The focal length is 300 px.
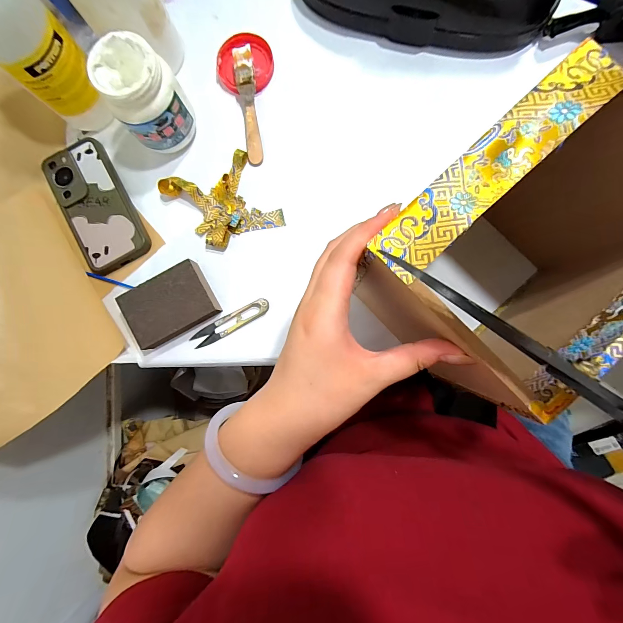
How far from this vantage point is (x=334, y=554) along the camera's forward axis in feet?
0.56

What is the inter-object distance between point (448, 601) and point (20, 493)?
631mm

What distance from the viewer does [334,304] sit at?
187mm

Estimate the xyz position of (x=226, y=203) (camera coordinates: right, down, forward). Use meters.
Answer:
(-0.103, -0.132, 0.367)

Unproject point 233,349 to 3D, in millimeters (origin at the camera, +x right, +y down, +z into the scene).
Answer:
(-96, 47, 369)

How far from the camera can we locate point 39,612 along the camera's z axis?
0.51 meters

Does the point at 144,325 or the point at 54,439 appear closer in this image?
the point at 144,325

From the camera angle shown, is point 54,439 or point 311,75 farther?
point 54,439

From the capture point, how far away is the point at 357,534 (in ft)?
0.59

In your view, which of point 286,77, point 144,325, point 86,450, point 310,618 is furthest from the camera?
point 86,450

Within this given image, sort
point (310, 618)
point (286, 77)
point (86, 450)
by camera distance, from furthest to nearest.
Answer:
point (86, 450) → point (286, 77) → point (310, 618)

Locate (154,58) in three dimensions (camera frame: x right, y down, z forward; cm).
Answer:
(-15.3, -24.6, 29.3)

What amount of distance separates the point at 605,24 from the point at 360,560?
0.58m

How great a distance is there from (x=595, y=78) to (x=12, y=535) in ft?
2.76

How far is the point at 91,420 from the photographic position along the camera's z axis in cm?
63.3

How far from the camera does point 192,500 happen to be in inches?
10.34

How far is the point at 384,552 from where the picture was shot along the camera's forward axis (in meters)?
0.17

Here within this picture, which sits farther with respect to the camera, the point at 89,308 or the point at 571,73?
the point at 89,308

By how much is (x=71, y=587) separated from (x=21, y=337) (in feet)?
1.81

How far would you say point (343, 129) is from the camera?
0.38 meters

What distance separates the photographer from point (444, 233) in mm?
171

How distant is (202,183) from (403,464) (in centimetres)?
37.0

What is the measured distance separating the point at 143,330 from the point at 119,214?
150 mm
